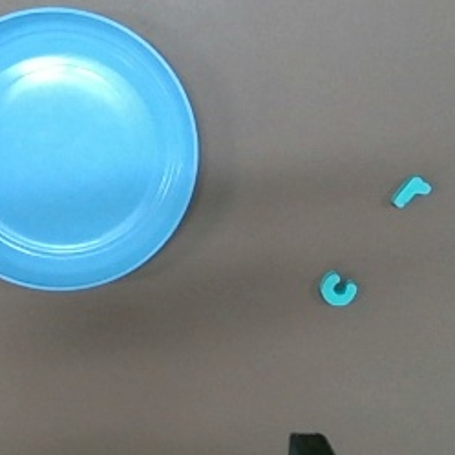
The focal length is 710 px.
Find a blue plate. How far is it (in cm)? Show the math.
Pixel: (57, 147)
Edges: (56, 8), (56, 289)
Span in the image = 289 - 8 = 281 px
Physical span ≈ 19.7 cm
Distance = focal length · physical span / span in the image = 710 · 19.7 / 281 = 49.8 cm
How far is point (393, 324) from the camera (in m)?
0.521
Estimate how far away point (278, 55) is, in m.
0.494
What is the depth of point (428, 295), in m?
0.516
